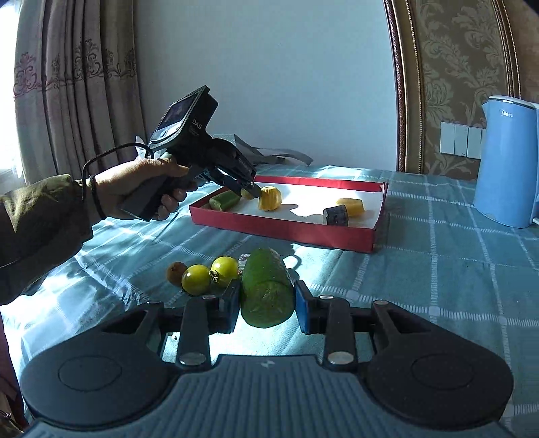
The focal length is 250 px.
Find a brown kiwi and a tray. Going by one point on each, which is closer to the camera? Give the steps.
Brown kiwi: at (176, 271), depth ≈ 28.4 cm
Tray: at (283, 226), depth ≈ 34.8 cm
Compare the depths: 28.4 < 34.8
Closer: brown kiwi
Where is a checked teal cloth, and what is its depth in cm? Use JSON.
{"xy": [438, 270], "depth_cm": 25.2}
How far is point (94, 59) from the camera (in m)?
0.78
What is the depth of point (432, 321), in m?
0.19
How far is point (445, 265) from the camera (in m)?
0.26
